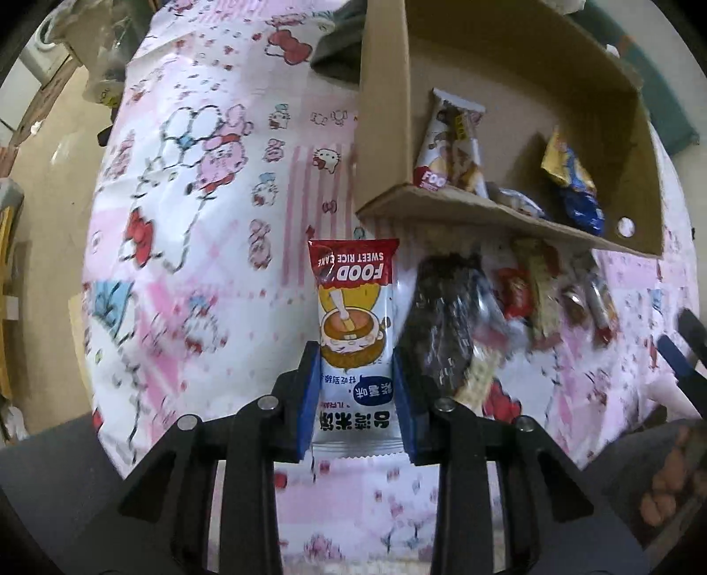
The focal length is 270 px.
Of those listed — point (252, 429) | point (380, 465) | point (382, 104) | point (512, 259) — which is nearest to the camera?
point (252, 429)

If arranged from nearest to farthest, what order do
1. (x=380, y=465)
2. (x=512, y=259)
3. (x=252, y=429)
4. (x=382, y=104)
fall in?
(x=252, y=429) < (x=382, y=104) < (x=380, y=465) < (x=512, y=259)

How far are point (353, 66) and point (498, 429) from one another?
26.1 cm

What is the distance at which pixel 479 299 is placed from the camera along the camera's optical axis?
17.0cm

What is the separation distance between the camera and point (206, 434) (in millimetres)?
67

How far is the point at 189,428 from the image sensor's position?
0.203 feet

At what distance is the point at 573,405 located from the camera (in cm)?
18.3

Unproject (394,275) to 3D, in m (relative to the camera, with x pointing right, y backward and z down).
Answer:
(0.025, -0.173, -0.005)

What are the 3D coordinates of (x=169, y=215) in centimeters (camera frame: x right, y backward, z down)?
(-12.4, -14.7, -4.5)

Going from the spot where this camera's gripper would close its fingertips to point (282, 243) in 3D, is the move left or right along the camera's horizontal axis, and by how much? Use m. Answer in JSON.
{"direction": "left", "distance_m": 0.044}

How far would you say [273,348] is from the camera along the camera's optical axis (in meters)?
0.153

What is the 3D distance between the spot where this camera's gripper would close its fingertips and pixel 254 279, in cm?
7.4

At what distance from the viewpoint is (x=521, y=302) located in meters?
0.178

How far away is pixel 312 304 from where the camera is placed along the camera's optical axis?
0.160 meters

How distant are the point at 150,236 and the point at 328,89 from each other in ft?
0.580

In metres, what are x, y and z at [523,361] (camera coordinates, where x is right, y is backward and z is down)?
(0.136, -0.183, 0.063)

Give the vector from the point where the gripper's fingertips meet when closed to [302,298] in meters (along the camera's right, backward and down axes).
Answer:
(-0.031, -0.029, -0.026)

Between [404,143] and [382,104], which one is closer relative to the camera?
[404,143]

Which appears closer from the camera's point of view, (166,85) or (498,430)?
(498,430)

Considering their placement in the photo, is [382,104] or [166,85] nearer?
[382,104]

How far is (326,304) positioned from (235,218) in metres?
0.086

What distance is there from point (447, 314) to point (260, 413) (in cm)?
12.8

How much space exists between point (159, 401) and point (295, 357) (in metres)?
0.102

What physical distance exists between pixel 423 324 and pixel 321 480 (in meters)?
0.122

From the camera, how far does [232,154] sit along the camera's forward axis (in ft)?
0.531

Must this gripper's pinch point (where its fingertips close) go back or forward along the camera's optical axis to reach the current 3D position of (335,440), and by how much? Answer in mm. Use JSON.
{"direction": "back", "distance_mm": 21}

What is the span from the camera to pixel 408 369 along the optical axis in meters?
0.101
